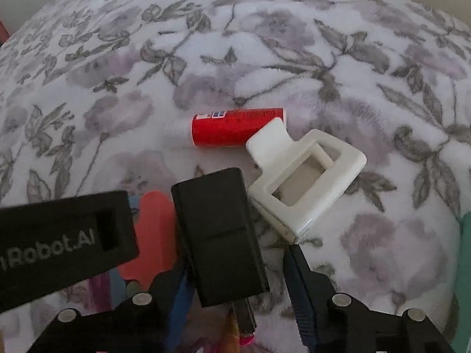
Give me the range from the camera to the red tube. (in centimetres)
13.7cm.

